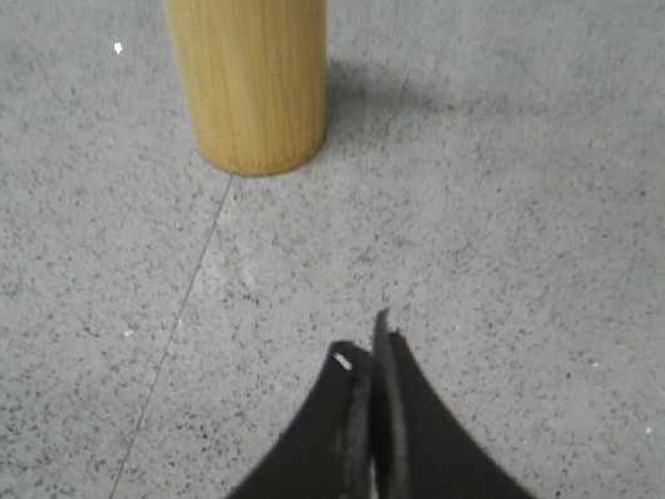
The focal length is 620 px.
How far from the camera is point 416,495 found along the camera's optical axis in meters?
0.068

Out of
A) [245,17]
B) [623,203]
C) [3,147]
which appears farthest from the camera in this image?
[3,147]

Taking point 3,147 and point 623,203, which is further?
point 3,147

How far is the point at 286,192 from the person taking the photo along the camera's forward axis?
357 millimetres

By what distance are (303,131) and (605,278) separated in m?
0.180

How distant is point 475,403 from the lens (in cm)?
28.4

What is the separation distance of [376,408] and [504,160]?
0.303 metres

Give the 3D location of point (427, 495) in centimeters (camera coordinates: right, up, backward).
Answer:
(1.0, -2.6, -6.8)

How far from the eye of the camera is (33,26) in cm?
44.8

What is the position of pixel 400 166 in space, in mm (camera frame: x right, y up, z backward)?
(40, 49, -369)

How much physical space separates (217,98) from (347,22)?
0.177m

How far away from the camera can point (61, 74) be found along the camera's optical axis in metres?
0.417

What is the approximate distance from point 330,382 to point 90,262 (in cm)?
26.4

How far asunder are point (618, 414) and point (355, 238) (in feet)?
0.496

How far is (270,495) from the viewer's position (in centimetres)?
7.0

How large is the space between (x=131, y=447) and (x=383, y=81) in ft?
0.881

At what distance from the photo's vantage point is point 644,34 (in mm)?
448

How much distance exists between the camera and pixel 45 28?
446mm

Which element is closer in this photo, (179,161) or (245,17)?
(245,17)

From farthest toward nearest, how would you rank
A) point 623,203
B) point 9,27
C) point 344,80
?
point 9,27
point 344,80
point 623,203

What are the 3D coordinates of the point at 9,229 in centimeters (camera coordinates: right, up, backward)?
(-17.1, 1.1, -34.2)

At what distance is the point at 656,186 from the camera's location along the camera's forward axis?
14.15 inches

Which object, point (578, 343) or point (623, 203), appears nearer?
point (578, 343)
